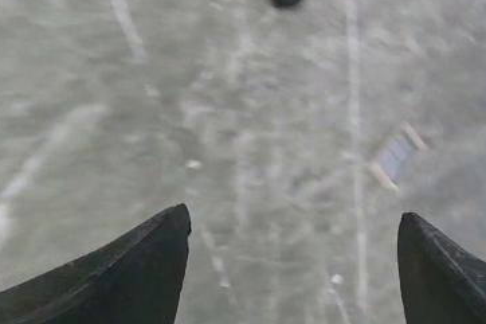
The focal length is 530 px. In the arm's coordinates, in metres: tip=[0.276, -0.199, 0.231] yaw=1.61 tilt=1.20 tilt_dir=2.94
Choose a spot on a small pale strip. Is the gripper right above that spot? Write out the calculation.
Small pale strip: at (398, 159)
Going straight down, the gripper lands at: (121, 256)
Error right in the image: about 0.221 m
Error up in the image: about 0.093 m
Image right, in the arm's axes = (cos(yaw), sin(yaw)) = (cos(1.61), sin(1.61)) = (-0.039, 0.999)
Image up, in the arm's axes = (-sin(yaw), cos(yaw)) = (-0.999, -0.039)
Move = error right * image right + error up * image up = 0.221 * (-0.039, 0.999) + 0.093 * (-0.999, -0.039) = (-0.102, 0.217) m
New position = tip + move = (0.276, -0.199) + (-0.102, 0.217) = (0.174, 0.018) m
Length of the move = sqrt((-0.102)^2 + 0.217^2) = 0.240 m
Lined up (within 0.02 m)? 0.240 >= 0.02, so no
